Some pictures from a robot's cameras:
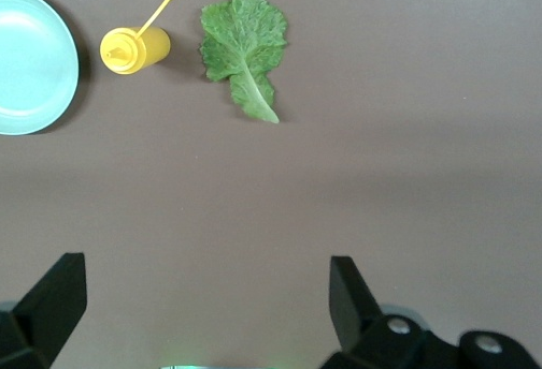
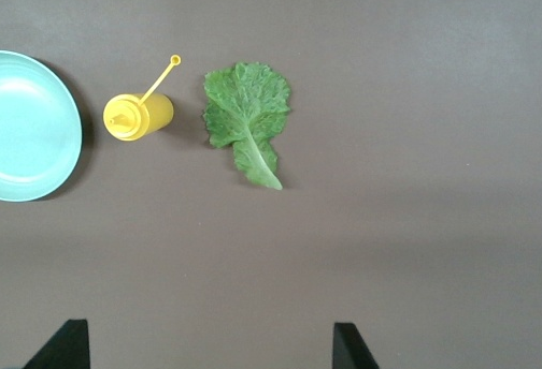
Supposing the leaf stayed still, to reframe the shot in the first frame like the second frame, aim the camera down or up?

up

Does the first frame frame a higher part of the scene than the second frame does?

no

